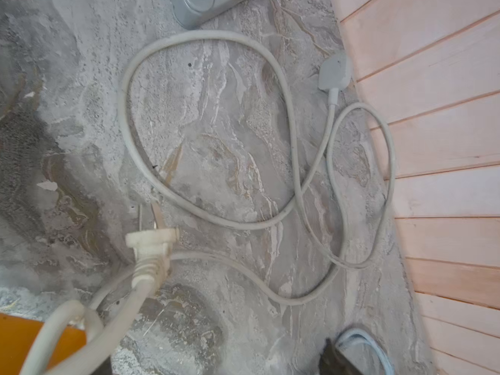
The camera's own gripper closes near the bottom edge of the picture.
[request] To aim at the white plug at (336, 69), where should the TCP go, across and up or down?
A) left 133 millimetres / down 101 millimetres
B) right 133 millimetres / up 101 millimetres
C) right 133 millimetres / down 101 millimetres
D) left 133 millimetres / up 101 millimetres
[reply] B) right 133 millimetres / up 101 millimetres
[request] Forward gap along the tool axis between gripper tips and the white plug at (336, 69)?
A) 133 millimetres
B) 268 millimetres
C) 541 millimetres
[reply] B) 268 millimetres
